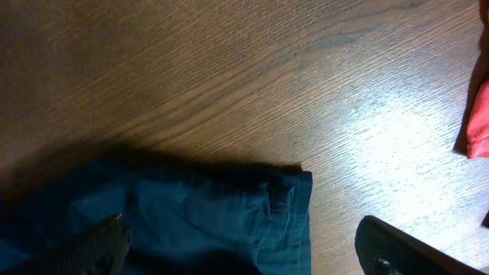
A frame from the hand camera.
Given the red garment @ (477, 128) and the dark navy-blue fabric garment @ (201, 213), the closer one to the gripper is the dark navy-blue fabric garment.
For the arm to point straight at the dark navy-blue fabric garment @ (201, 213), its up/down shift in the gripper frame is 5.7 cm down.
